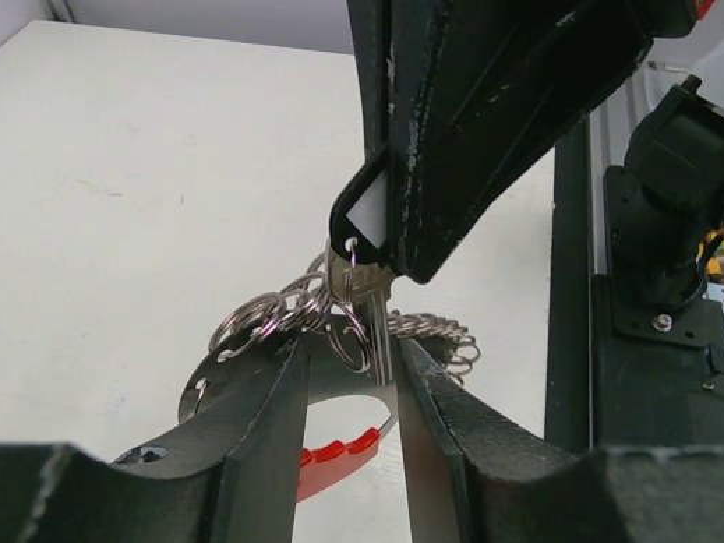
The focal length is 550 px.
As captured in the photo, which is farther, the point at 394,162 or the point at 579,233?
the point at 579,233

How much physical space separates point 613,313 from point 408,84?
1.209ft

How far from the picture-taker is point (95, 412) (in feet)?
1.263

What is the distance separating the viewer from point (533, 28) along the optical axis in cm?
12.3

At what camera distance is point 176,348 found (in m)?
0.419

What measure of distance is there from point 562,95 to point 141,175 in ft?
1.618

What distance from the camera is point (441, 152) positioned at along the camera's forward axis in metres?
0.125

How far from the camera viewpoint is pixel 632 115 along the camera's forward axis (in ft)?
1.977

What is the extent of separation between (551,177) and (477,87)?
0.450 meters

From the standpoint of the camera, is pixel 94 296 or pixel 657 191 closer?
pixel 657 191

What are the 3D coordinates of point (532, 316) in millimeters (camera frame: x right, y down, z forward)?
(137, 36, 441)

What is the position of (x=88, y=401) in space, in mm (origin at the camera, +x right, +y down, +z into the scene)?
(-199, 94, 390)

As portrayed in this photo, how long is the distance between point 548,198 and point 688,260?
133mm

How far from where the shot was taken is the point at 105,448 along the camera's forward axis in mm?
368

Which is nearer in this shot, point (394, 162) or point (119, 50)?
point (394, 162)

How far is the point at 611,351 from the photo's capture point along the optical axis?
1.352ft

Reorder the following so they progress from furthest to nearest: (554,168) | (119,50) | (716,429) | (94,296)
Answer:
(119,50) > (554,168) > (94,296) > (716,429)

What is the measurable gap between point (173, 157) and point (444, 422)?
535 mm

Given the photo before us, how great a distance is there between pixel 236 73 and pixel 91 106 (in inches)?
6.64

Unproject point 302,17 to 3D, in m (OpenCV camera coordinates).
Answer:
(-0.078, -0.330, 0.717)

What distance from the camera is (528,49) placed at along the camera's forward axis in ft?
0.408

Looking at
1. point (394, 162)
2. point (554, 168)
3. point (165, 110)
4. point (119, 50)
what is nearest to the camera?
point (394, 162)

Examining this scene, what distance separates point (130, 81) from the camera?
64.7 cm
